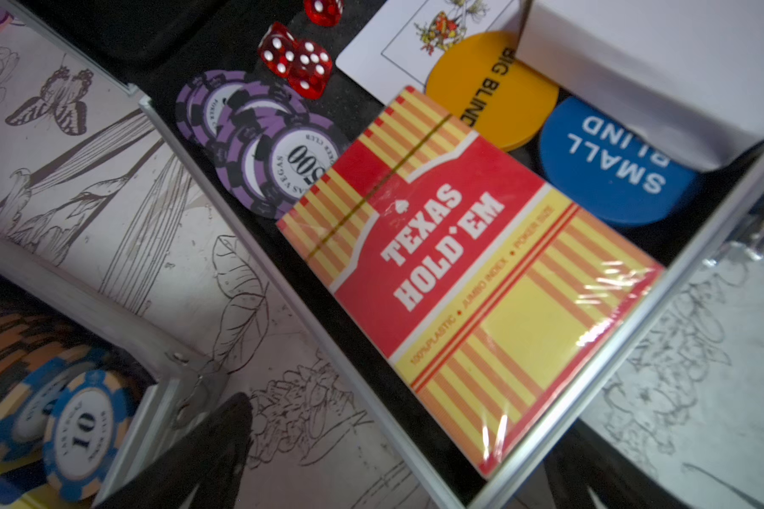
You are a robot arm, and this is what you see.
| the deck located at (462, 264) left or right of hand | Right. |
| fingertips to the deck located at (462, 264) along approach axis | 0.9 cm. |
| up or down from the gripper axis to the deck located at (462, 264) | Up. |
